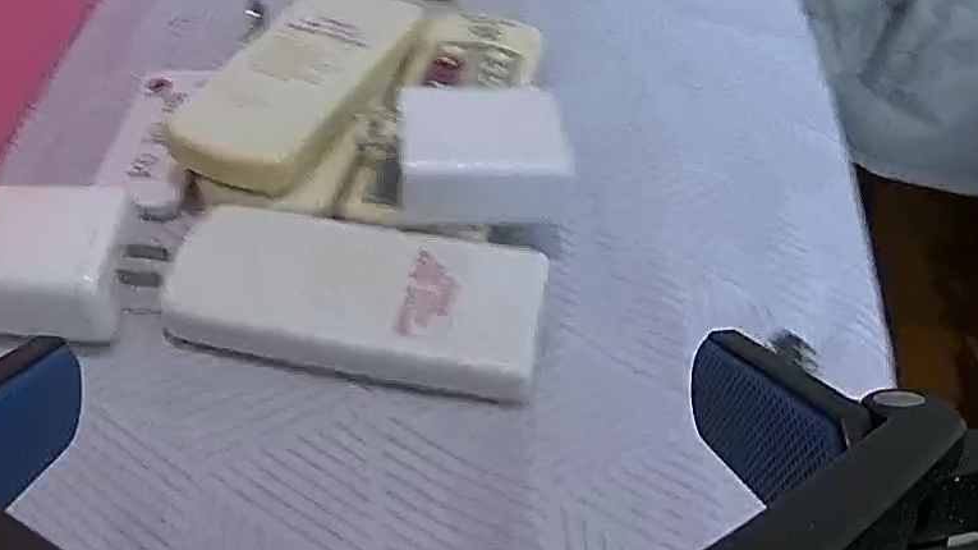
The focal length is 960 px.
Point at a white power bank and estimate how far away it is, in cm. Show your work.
Pixel: (359, 298)
Edge pixels: (163, 272), (540, 330)
Span in pixels = sqrt((540 - 163)^2 + (330 - 272)^2) = 381 px
Real span ≈ 12.2 cm
Depth = focal length * real span / span in pixels = 960 * 12.2 / 381 = 30.7 cm
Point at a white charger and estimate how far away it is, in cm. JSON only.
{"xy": [46, 260], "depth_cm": 29.1}
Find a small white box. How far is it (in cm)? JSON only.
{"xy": [487, 151], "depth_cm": 31.4}
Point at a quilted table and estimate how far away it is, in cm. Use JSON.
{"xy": [705, 138], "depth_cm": 38.8}
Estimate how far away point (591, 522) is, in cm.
24.8
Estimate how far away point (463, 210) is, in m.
0.32
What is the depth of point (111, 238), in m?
0.30
